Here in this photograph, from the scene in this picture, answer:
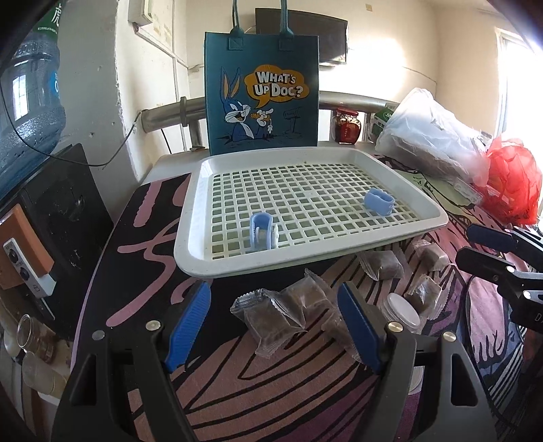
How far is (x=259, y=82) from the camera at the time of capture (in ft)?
1.22

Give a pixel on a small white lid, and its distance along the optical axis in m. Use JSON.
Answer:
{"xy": [402, 308], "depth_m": 0.126}

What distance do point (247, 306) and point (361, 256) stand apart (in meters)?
0.12

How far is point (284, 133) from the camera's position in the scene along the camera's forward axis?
44.8 cm

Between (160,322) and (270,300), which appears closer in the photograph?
(160,322)

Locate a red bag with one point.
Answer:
(512, 184)

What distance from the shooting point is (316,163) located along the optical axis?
366mm

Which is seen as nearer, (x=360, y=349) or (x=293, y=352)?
(x=360, y=349)

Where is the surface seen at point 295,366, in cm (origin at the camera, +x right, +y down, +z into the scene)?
(1.6, 9.6, 12.1)

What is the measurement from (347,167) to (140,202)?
372 mm

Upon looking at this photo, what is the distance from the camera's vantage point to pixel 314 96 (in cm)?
40.1

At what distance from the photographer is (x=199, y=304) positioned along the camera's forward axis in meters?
0.10

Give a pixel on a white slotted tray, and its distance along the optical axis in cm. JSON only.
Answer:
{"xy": [272, 265], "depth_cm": 15.2}

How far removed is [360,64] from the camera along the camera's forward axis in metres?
1.26

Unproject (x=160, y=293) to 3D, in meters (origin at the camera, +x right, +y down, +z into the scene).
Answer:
(-0.103, 0.060, 0.165)

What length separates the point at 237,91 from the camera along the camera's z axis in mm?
372

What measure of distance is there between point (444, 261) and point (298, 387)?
0.19 meters

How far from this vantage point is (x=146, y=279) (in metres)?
0.17

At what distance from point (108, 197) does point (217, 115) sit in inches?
12.15

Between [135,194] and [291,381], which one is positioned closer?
[291,381]
